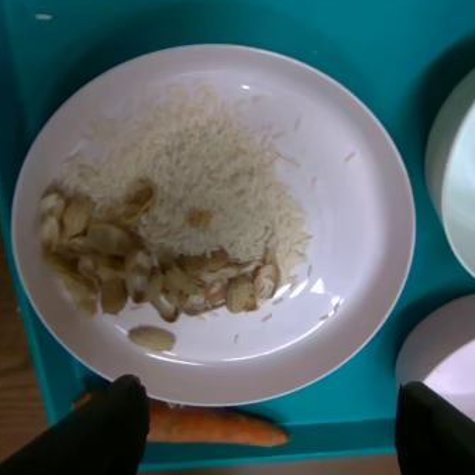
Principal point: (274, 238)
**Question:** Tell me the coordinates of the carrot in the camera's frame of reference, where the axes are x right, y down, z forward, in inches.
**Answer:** (-2.0, 4.2, 10.4)

